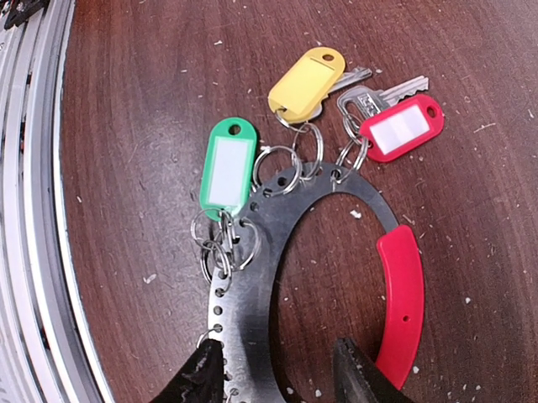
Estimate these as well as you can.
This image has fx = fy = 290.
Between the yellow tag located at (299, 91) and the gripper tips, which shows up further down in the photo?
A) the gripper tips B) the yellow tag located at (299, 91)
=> A
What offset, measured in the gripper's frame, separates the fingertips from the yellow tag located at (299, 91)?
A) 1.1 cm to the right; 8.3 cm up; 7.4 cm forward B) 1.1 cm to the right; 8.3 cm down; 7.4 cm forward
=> A
